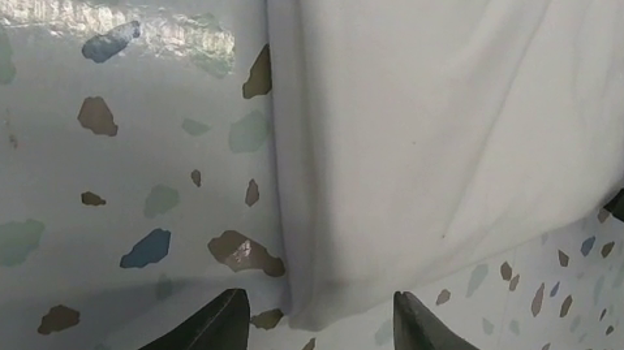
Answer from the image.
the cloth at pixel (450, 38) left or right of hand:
right
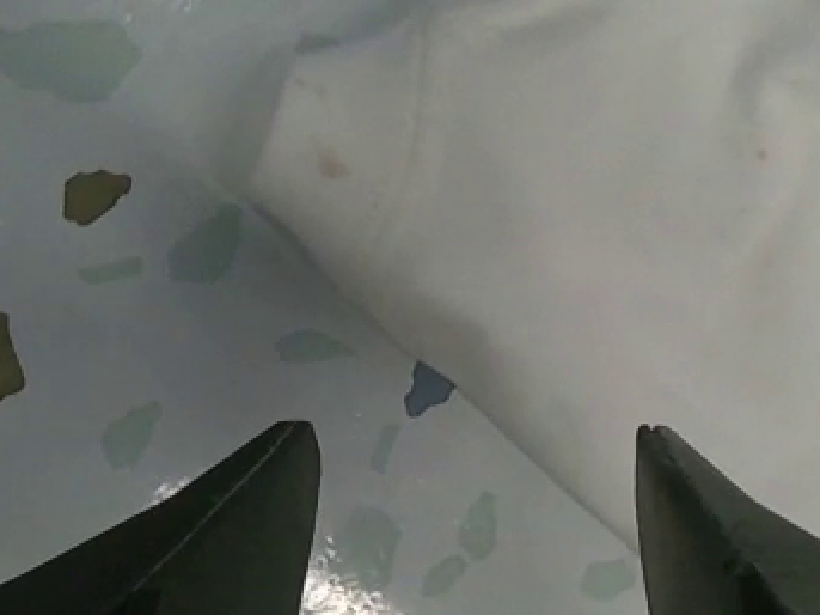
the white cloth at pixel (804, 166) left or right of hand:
right
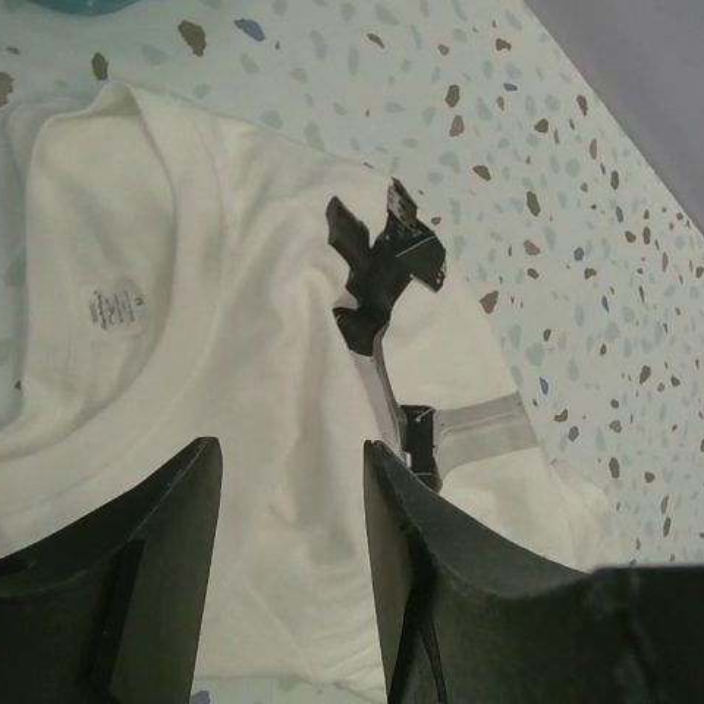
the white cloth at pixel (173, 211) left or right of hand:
left
